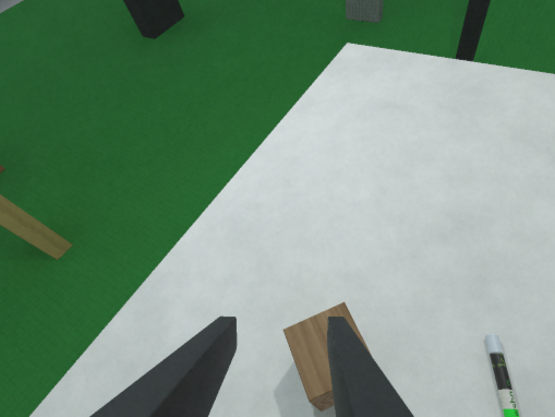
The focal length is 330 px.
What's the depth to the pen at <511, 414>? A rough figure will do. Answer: 21 centimetres
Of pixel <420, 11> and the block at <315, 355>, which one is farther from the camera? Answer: pixel <420, 11>
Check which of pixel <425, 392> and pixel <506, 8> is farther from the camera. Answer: pixel <506, 8>
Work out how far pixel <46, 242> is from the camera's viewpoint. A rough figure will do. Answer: 136 centimetres
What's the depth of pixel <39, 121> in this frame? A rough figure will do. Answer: 212 centimetres
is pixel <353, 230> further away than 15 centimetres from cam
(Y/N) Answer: Y
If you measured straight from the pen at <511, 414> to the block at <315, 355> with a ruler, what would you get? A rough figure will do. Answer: 14 centimetres
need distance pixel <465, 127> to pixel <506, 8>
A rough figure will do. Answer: 211 centimetres
